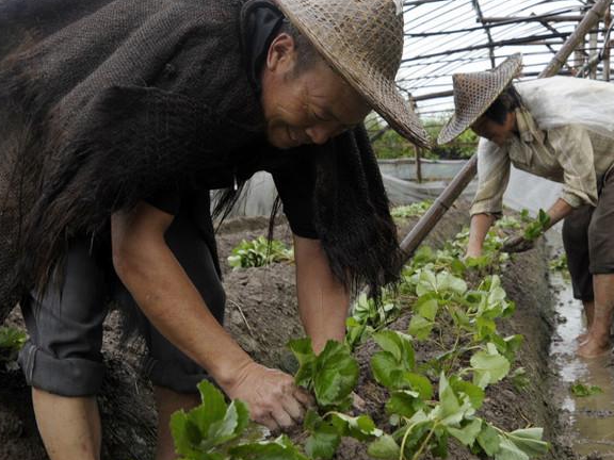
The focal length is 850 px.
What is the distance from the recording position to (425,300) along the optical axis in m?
2.61

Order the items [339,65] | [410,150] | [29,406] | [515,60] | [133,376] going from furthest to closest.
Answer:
[410,150], [515,60], [133,376], [29,406], [339,65]

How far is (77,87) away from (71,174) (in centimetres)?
18

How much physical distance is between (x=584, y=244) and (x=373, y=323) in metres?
2.18

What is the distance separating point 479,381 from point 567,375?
2.72 meters

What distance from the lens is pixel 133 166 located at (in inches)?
65.8

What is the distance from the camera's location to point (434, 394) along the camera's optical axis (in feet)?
7.82

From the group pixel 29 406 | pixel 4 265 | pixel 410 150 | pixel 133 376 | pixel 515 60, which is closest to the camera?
pixel 4 265

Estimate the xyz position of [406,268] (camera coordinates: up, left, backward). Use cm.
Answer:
(-21, -54, -456)

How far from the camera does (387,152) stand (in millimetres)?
22997

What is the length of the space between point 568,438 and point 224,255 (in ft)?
12.8

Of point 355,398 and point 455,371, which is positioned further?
point 455,371

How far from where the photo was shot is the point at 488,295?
3109 millimetres

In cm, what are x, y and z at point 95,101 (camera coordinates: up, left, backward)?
(25, 41, -168)

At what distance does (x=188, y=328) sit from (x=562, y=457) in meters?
1.91

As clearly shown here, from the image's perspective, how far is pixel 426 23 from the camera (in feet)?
40.5

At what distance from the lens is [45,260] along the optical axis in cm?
178

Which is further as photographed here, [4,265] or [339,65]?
[4,265]

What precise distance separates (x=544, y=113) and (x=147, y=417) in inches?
104

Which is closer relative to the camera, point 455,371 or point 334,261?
point 334,261

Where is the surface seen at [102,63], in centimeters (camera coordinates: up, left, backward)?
(34, 42, -177)

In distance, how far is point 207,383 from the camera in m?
1.37

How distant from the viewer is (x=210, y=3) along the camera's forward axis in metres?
1.82
